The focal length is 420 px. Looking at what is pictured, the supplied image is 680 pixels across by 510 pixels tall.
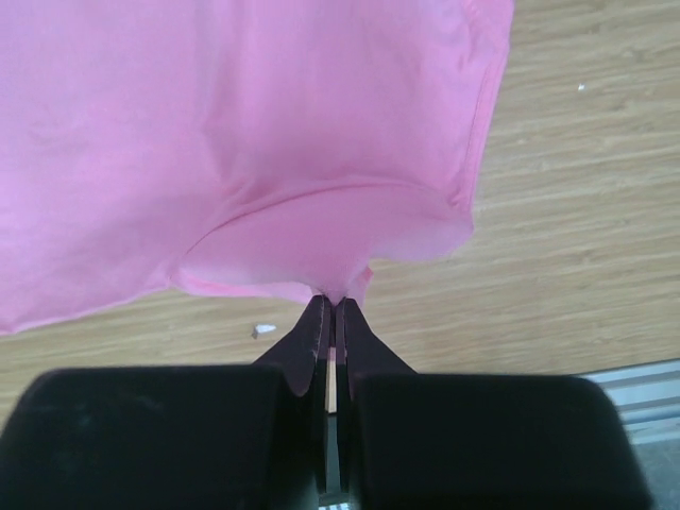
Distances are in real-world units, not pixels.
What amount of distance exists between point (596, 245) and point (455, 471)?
1.141ft

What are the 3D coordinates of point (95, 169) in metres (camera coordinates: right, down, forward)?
(-0.168, -0.058, 0.281)

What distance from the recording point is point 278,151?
278mm

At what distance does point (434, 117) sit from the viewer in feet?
0.890

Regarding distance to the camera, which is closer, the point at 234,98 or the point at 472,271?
the point at 234,98

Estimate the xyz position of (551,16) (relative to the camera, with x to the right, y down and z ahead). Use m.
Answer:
(0.134, -0.151, 0.261)

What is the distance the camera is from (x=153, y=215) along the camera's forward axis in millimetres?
293

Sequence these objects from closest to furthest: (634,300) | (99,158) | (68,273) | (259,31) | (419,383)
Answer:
(419,383) < (259,31) < (99,158) < (68,273) < (634,300)

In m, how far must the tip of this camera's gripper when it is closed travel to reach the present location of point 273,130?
0.164

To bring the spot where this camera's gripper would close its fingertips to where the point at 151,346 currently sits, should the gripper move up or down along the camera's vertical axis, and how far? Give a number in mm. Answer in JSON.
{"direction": "down", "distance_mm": 57}

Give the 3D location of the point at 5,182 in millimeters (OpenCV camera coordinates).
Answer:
(-230, -49, 281)

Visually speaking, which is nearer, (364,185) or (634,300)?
(364,185)

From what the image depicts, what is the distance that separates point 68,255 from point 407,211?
0.805 feet

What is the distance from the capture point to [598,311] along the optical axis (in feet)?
1.123

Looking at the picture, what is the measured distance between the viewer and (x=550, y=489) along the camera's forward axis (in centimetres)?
2.9

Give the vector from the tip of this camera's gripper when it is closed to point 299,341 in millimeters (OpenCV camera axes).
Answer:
(-7, 2, -52)

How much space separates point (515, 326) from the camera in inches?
13.54

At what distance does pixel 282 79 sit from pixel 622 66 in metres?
0.225

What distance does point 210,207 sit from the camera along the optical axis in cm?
28.9

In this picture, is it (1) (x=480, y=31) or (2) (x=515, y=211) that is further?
(2) (x=515, y=211)

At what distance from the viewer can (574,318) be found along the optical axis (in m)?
0.344

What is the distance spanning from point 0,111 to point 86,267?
0.372 feet

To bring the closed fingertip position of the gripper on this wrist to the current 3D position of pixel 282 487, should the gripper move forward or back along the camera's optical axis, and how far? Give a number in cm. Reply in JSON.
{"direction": "back", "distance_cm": 9.9}

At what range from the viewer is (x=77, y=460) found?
1.19 inches

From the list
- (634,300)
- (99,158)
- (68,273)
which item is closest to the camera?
(99,158)

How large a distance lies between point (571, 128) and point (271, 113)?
206mm

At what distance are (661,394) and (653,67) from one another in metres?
0.284
